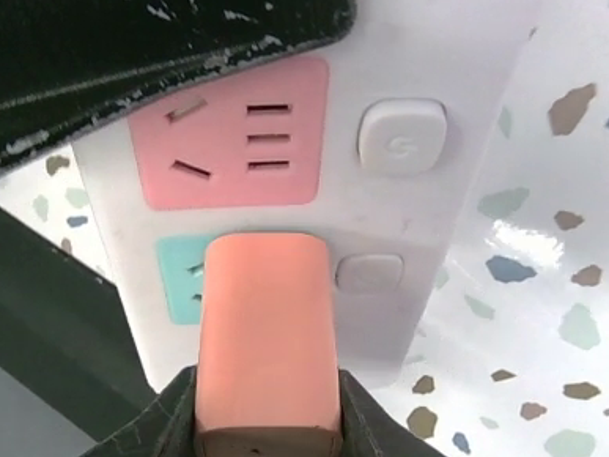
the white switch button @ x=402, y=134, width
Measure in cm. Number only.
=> 1.6
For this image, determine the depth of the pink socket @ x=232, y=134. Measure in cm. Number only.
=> 11.0
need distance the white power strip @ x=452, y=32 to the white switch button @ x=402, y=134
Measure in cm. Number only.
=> 1.8
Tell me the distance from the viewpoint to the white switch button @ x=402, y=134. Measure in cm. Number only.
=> 11.0
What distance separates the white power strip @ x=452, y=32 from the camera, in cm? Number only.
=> 9.8
